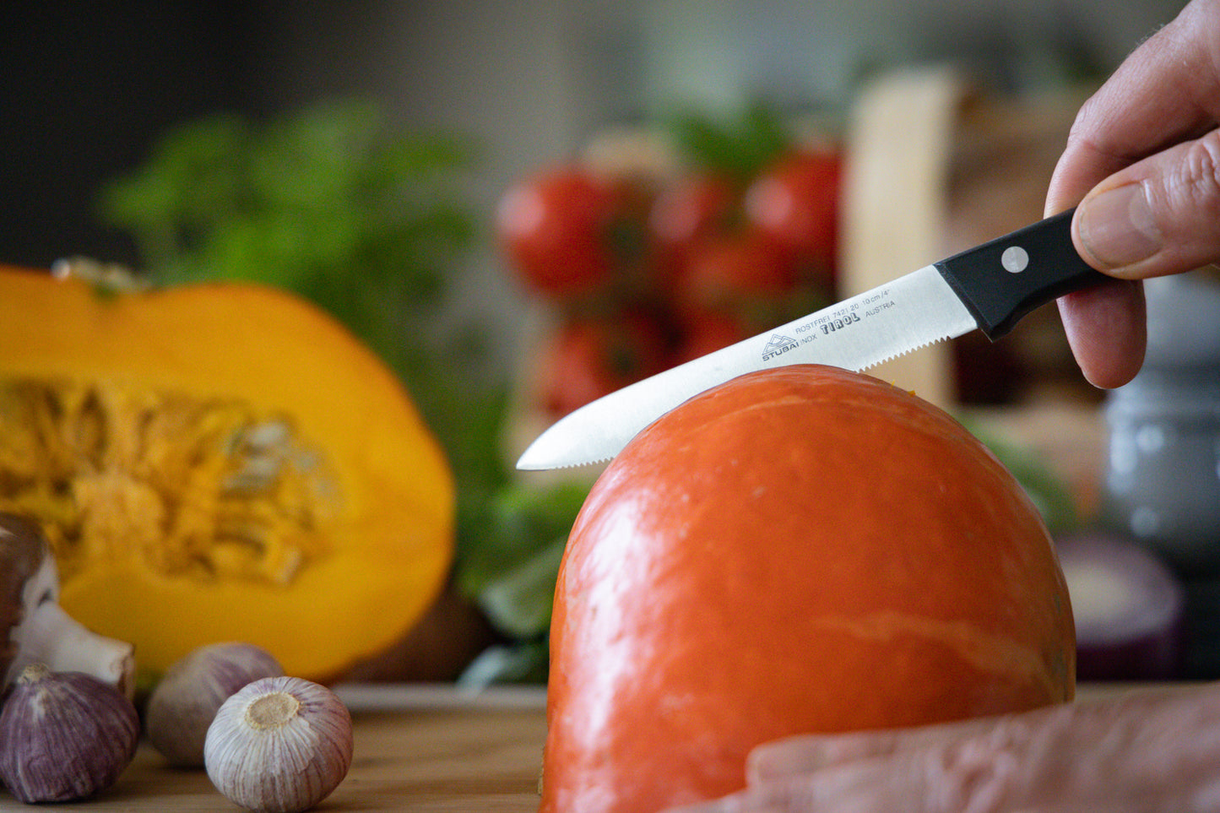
Width of the black knife handle please. About 1.9 cm.
Let me check the distance from the red onion half at (1123, 609) to the black knife handle at (1017, 273). About 15.5 cm.
How far from the camera would you say the black knife handle is? About 39.6 cm.
